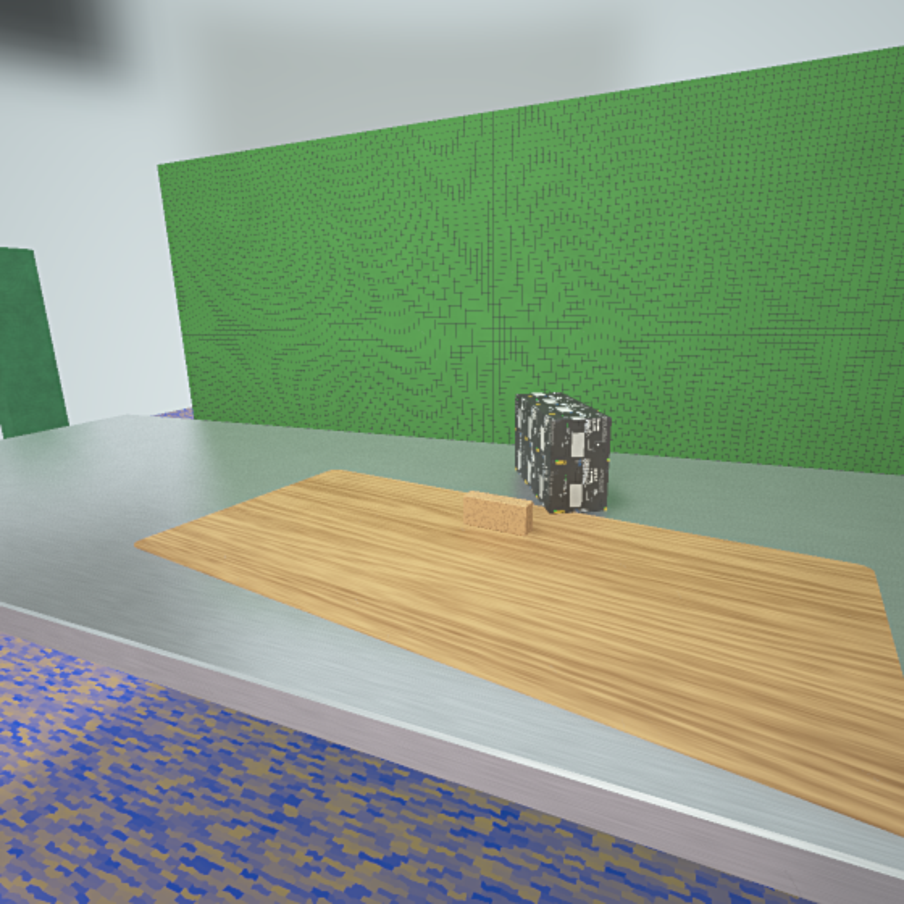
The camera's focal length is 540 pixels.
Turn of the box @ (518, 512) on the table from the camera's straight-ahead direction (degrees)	59
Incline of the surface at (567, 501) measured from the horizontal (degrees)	90
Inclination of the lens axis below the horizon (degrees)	15
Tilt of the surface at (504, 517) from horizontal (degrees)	90
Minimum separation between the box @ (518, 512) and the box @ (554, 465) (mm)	47
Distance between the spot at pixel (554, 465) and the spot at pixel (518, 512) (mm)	74
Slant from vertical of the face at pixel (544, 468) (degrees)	0
